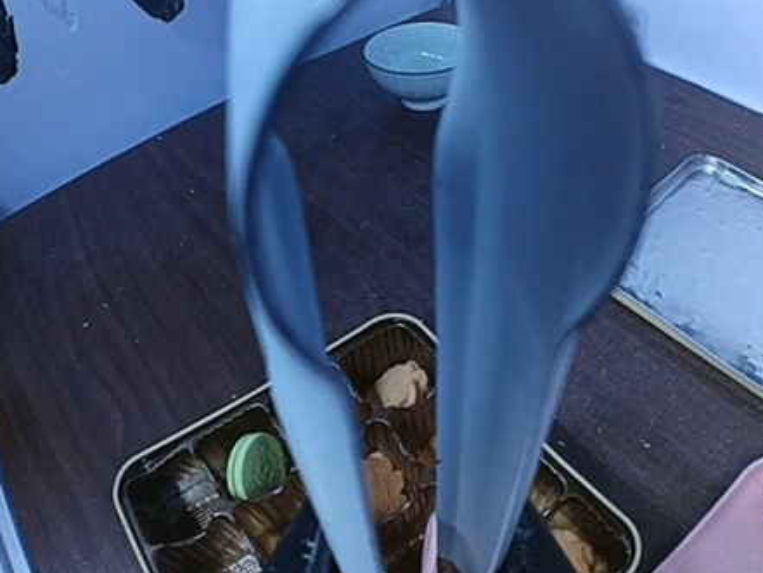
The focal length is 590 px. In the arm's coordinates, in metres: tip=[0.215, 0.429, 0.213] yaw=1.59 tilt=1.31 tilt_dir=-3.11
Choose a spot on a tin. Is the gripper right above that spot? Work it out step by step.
Tin: pixel (177, 497)
Where the gripper would land: below the image
Gap right in the image ≈ -0.132 m
Gap up in the image ≈ 0.067 m
Image right, in the arm's axes = (cos(yaw), sin(yaw)) = (cos(1.59), sin(1.59)) = (-0.019, 1.000)
Image up, in the arm's axes = (-sin(yaw), cos(yaw)) = (-1.000, -0.019)
Move = gap right × image right + gap up × image up = -0.132 × (-0.019, 1.000) + 0.067 × (-1.000, -0.019) = (-0.064, -0.133) m
New position = tip + move = (0.215, 0.429) + (-0.064, -0.133) = (0.151, 0.296) m
Distance to move = √((-0.064)² + (-0.133)²) = 0.148 m
Lined up (within 0.02 m)? 0.148 ≥ 0.02, so no
